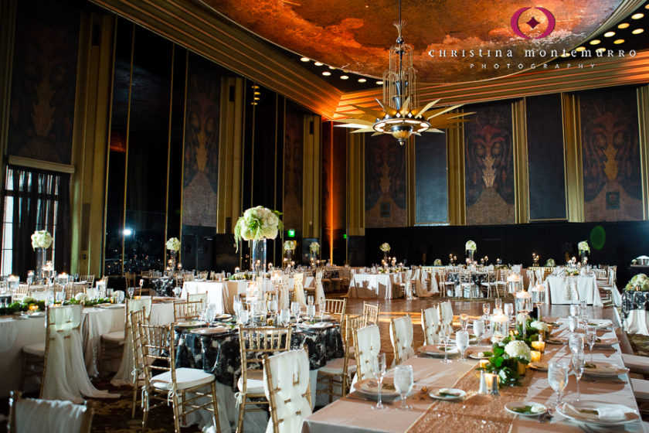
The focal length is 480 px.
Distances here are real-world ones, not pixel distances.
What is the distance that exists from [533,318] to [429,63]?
10.3 meters

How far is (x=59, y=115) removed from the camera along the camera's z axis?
10.5 m

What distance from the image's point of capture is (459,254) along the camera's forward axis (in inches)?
753

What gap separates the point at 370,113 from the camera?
27.8ft

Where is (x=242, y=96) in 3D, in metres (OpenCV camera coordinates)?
(-2.66, -3.89, 15.59)

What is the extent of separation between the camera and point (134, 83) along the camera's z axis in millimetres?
12359

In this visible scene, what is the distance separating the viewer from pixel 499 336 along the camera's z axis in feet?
11.0

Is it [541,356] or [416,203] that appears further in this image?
[416,203]

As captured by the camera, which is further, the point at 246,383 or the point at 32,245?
the point at 32,245

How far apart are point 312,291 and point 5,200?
767 centimetres

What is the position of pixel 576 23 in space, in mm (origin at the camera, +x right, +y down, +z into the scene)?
(5792, -4426, 11070)

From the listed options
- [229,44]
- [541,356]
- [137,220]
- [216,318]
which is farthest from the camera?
[229,44]

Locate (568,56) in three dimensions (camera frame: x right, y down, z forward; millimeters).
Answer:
(8153, -5362, 16125)

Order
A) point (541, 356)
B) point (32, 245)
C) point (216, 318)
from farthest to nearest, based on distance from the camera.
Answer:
point (32, 245)
point (216, 318)
point (541, 356)

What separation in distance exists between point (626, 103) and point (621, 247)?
5.07 meters

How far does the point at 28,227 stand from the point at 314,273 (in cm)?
844

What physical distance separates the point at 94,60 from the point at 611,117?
1660cm

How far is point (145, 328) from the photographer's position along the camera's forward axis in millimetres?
4043

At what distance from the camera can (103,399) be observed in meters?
4.69

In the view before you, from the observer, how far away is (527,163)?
1806 cm

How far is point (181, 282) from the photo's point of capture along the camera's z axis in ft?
36.1

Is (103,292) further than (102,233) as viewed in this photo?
No

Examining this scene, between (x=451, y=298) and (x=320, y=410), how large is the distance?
1340cm
